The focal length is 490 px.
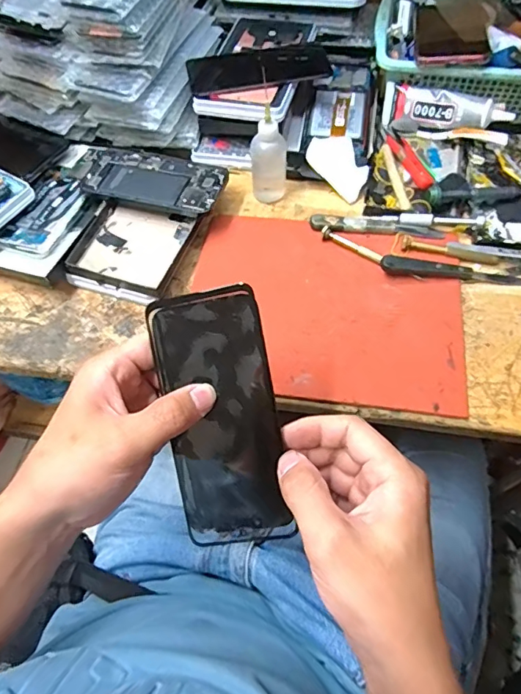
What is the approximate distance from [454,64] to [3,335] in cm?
52.9

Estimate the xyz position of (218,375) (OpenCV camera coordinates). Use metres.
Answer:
(-0.026, 0.017, 0.298)

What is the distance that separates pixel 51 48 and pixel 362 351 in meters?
0.441

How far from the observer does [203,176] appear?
0.504m

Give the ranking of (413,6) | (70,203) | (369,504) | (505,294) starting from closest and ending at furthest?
(369,504), (505,294), (70,203), (413,6)

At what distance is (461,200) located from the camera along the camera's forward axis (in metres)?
0.492

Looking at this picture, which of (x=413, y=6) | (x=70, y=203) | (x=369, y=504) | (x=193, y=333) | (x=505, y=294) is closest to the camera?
(x=369, y=504)

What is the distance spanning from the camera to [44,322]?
47.0 centimetres

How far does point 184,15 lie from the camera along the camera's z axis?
53.2cm

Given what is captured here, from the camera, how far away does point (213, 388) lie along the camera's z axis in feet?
0.984

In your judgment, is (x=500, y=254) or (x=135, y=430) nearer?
(x=135, y=430)

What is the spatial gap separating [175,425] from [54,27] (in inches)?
17.61

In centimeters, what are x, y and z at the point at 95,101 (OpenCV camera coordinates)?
(-18.0, -26.9, 53.1)

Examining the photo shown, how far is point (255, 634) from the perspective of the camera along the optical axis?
376mm

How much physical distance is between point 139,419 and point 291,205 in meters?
0.334

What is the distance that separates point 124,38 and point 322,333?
347 mm

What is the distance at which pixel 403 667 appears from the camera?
22.8 cm

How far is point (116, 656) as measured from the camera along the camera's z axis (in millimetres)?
313

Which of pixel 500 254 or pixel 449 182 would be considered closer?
pixel 500 254

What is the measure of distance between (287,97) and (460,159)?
201mm

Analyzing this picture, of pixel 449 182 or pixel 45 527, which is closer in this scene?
pixel 45 527

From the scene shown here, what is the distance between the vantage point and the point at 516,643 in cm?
78.5

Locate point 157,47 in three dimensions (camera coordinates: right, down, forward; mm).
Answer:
(-105, -306, 495)
